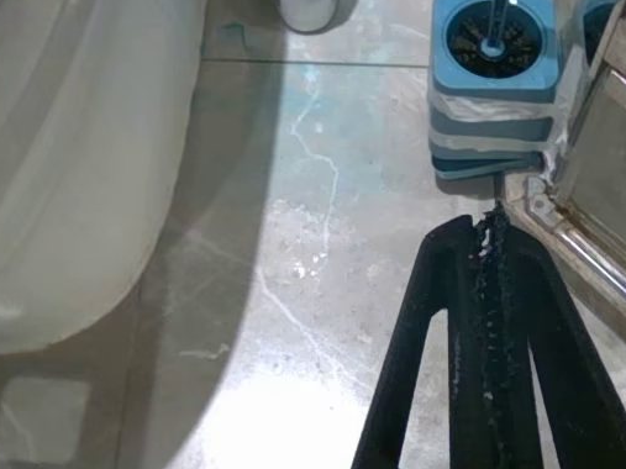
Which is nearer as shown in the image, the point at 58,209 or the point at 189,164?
the point at 58,209

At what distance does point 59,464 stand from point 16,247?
0.770 feet

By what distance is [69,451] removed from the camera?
27.68 inches

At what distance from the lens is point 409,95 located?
0.822m

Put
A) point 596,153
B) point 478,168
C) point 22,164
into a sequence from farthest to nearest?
point 478,168
point 596,153
point 22,164

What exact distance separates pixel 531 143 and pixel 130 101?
342 mm

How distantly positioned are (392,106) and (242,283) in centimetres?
23.8

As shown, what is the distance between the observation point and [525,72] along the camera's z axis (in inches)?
24.82

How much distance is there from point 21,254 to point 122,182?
0.141m

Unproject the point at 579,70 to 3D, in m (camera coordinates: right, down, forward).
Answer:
(0.198, -0.121, 0.579)

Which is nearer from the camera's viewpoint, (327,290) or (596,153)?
(596,153)

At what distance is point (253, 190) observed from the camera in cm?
79.1

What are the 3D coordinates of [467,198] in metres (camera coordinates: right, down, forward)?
(0.151, -0.034, 0.767)

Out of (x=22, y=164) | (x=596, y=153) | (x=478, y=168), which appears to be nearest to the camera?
(x=22, y=164)

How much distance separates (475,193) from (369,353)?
193 mm

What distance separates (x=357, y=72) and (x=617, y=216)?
0.322m

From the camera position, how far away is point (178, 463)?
0.690 m

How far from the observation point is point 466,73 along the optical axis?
62.9 centimetres

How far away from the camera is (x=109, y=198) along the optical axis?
669mm

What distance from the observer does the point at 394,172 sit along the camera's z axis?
0.788m

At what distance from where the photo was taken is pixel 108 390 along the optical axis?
722 mm

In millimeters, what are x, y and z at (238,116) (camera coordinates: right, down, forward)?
(-72, -117, 826)

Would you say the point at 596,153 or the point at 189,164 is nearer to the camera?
the point at 596,153
